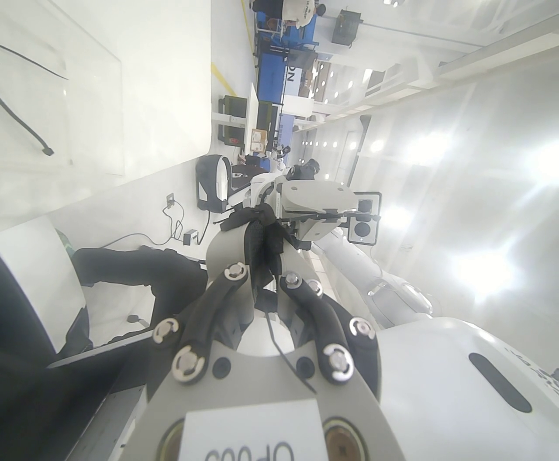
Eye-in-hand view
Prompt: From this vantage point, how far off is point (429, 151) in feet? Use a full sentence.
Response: Looking through the camera, point (429, 151) is about 14.6 ft away.

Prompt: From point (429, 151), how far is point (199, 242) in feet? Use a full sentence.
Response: The segment joining point (429, 151) and point (199, 242) has a length of 17.6 ft.

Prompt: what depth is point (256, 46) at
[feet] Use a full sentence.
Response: Point (256, 46) sits 16.0 ft from the camera.

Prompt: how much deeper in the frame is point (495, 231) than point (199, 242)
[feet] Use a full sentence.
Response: Point (495, 231) sits deeper in the scene than point (199, 242), by 2.7 ft.

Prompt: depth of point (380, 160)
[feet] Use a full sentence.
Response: The distance between the lens and point (380, 160) is 17.8 ft.

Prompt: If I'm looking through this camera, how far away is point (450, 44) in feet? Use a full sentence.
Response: The z-distance from the camera to point (450, 44) is 14.0 ft.

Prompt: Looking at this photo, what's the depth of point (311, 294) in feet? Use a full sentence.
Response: Along the camera's viewing axis, point (311, 294) is 0.3 ft out.

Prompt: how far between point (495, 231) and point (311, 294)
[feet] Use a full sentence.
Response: The segment joining point (495, 231) and point (311, 294) has a length of 16.7 ft.

